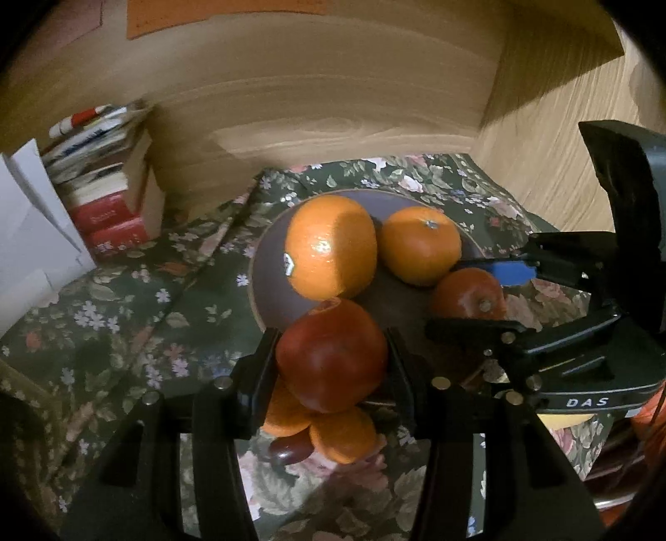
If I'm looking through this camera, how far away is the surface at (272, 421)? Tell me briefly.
Somewhere near 11 centimetres.

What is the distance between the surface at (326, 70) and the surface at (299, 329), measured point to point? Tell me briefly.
Somewhere around 28 centimetres.

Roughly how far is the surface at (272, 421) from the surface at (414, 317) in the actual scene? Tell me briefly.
Roughly 12 centimetres.

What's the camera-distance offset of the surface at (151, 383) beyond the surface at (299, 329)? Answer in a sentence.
The surface at (151, 383) sits 3 centimetres further back.

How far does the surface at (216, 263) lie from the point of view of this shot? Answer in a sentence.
Its depth is about 19 centimetres.

